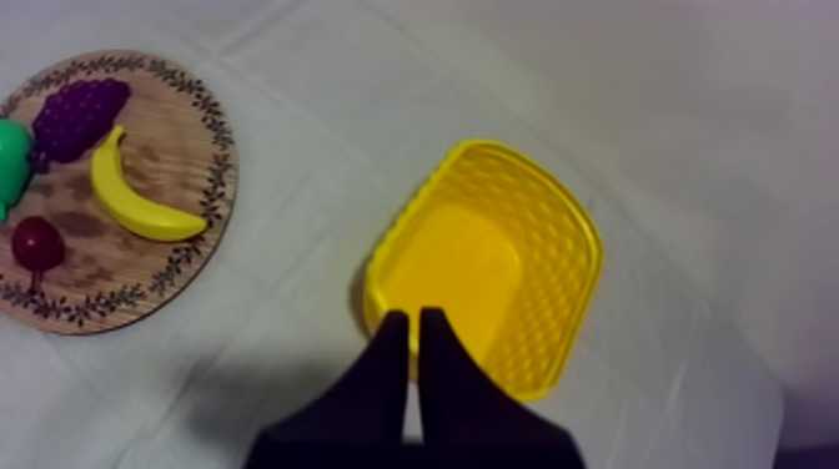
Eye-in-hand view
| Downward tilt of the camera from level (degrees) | 60° |
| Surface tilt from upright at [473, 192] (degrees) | 9° |
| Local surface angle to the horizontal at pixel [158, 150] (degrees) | 3° |
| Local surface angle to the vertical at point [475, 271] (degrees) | 89° |
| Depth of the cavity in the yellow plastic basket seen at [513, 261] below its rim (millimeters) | 103 millimeters |
